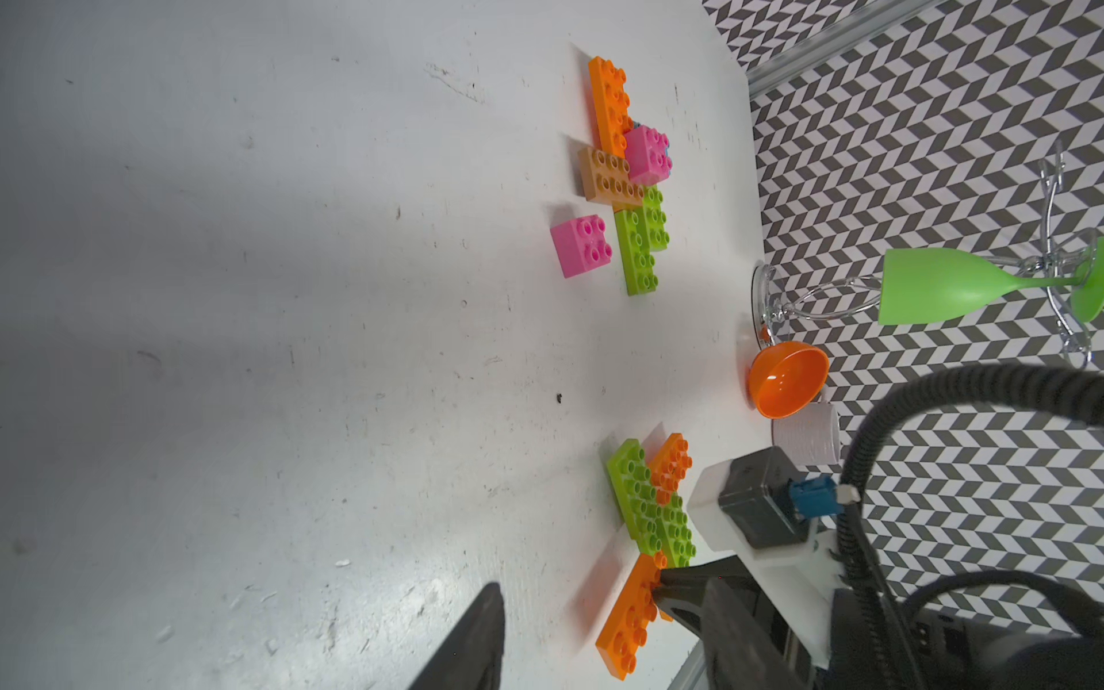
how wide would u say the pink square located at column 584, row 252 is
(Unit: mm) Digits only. 34
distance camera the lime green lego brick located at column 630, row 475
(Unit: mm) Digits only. 282
